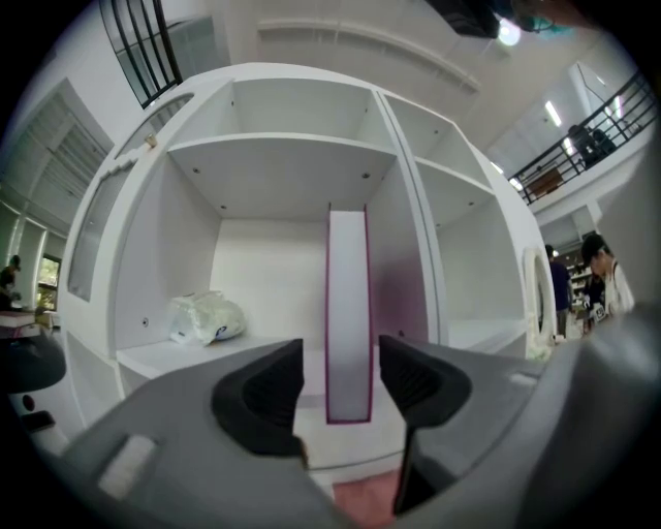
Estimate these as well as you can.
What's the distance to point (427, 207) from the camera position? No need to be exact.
Maybe 192 mm.
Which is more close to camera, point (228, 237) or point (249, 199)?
point (249, 199)
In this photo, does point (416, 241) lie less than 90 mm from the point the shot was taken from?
no
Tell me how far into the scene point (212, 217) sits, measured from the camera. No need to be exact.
I'd say 316 mm.
